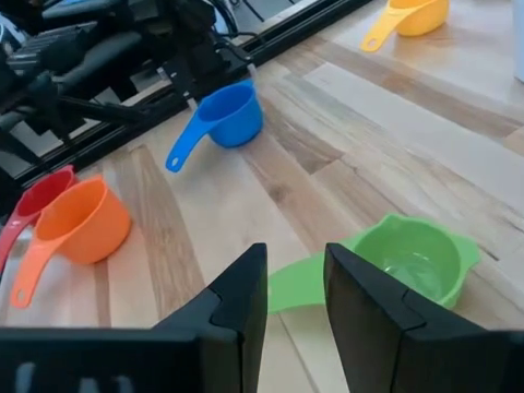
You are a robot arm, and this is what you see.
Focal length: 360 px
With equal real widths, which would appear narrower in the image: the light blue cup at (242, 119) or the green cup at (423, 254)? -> the light blue cup
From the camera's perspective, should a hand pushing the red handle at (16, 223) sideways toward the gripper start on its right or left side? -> left
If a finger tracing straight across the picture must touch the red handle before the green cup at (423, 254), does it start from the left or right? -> left
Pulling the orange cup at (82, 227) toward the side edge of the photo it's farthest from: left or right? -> right
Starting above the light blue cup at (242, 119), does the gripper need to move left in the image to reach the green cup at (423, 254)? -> no
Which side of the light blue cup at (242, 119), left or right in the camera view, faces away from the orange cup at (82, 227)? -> right
